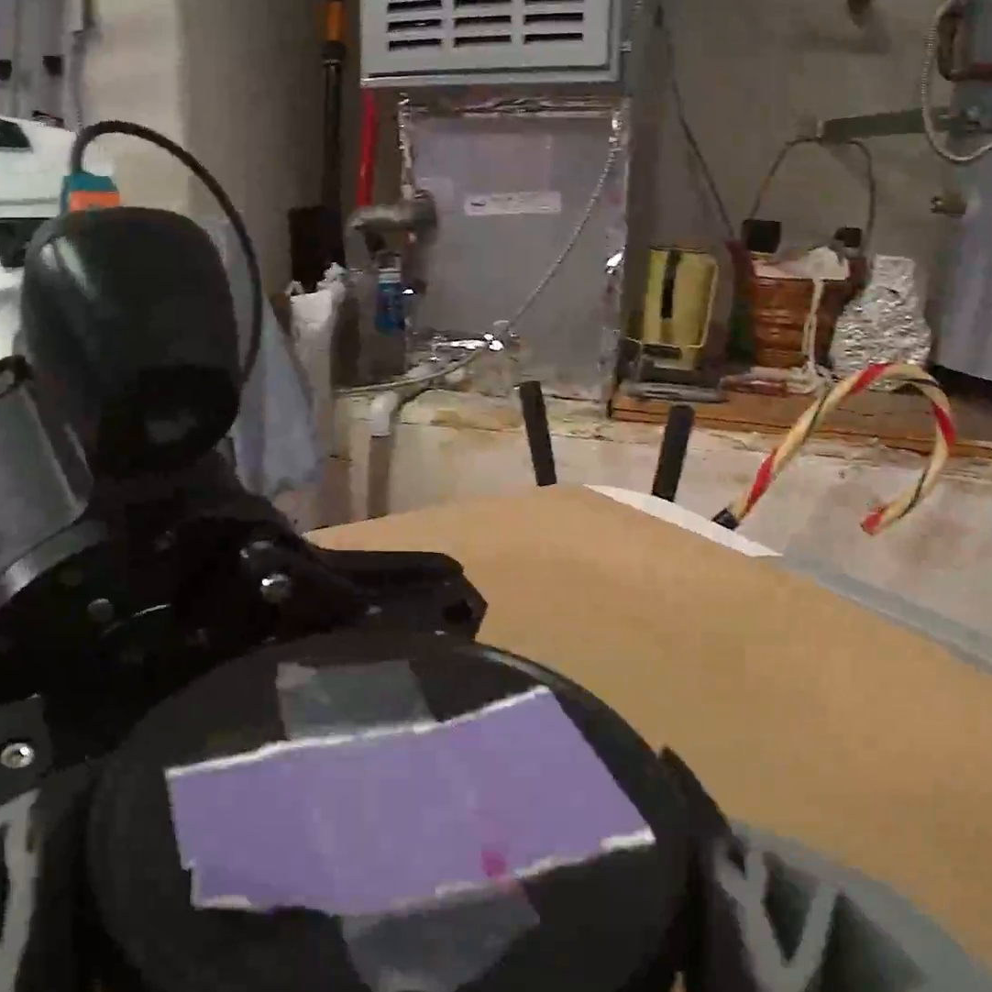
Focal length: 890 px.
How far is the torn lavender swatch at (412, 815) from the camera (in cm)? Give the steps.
True span ≈ 5.2 cm
Opposite edges: (181, 863), (610, 774)
Span in pixels = √((610 - 181)² + (863 - 774)²) = 438 px
Depth = focal length × true span / span in pixels = 890 × 5.2 / 438 = 10.6 cm
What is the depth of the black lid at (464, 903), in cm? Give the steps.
True span ≈ 6.3 cm
Opposite edges: (92, 903), (682, 903)
Span in pixels = 682 - 92 = 590 px
Depth = focal length × true span / span in pixels = 890 × 6.3 / 590 = 9.5 cm
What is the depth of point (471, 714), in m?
0.116
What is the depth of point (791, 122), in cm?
157.2
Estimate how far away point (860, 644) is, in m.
0.289
